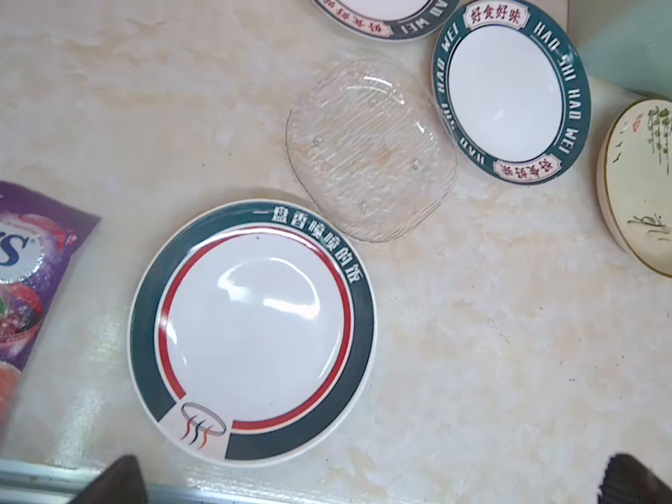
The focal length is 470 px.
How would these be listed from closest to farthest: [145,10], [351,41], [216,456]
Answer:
[216,456], [145,10], [351,41]

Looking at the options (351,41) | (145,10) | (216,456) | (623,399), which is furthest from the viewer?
(623,399)

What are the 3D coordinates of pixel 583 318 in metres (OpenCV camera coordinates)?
(0.246, 0.060, 0.453)

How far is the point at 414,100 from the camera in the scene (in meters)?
0.427

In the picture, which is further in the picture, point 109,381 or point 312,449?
point 312,449

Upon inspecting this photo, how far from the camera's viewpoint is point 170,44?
0.379m

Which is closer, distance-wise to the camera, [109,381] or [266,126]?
[109,381]

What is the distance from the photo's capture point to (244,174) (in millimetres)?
387

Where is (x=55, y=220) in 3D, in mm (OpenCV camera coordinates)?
(-190, -22, 341)

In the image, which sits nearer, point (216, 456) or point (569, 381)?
point (216, 456)

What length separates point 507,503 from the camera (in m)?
0.420

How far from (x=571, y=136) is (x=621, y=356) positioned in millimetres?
213

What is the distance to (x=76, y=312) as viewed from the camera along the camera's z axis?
353 mm

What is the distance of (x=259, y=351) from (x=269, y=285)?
0.048m

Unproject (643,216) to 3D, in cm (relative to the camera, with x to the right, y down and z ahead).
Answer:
(32.9, -3.6, 47.4)

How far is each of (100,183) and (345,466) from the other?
27.6cm

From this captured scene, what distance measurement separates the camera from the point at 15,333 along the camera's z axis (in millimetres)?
321

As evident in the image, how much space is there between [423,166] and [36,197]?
0.302 metres

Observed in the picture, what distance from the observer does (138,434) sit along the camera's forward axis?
1.175ft

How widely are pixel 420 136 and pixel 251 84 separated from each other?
156mm

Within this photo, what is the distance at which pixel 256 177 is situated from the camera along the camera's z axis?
38.9cm

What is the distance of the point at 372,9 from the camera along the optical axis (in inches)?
16.54

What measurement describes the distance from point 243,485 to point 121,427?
3.76 inches
